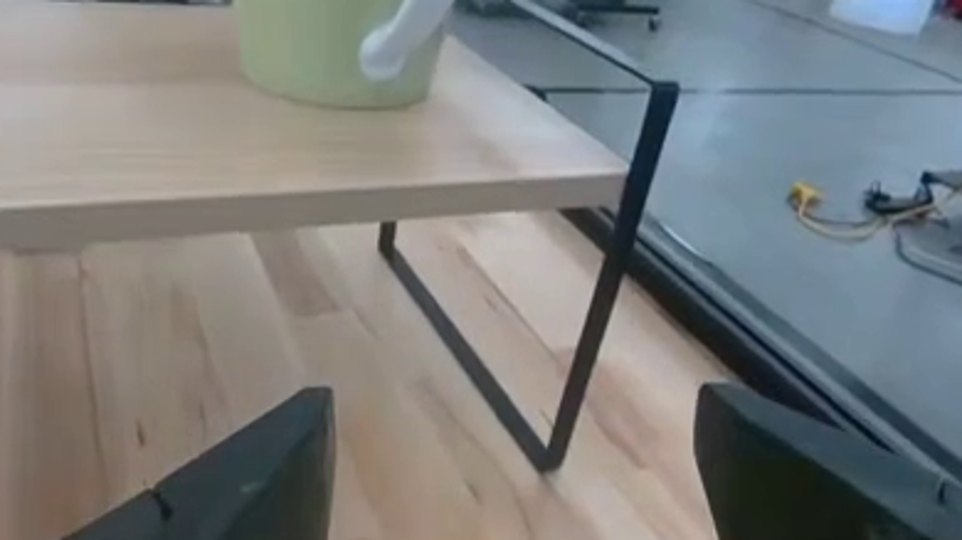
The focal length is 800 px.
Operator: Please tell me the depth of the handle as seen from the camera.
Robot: Approximately 25.6 cm.
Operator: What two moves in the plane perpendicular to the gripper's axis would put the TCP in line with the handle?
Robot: 2.2 cm left and 4.0 cm up.
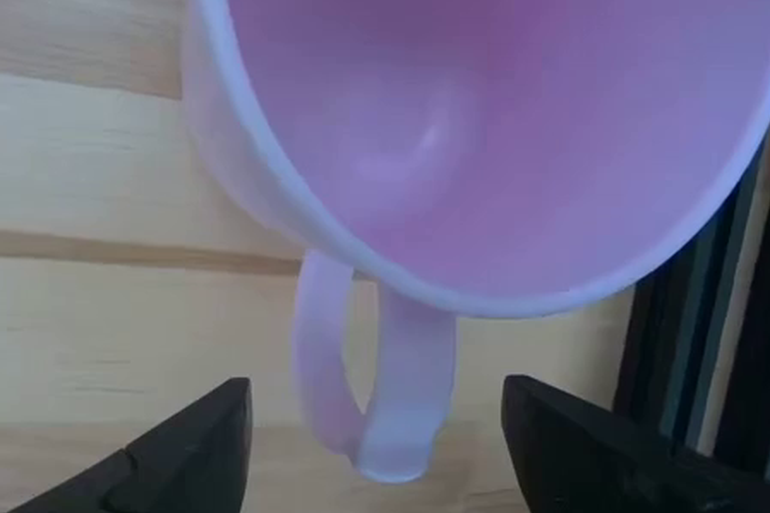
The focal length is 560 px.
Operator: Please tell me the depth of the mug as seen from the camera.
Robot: Approximately 14.8 cm.
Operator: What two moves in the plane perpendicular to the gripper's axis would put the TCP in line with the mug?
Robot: 3.4 cm right and 4.4 cm up.
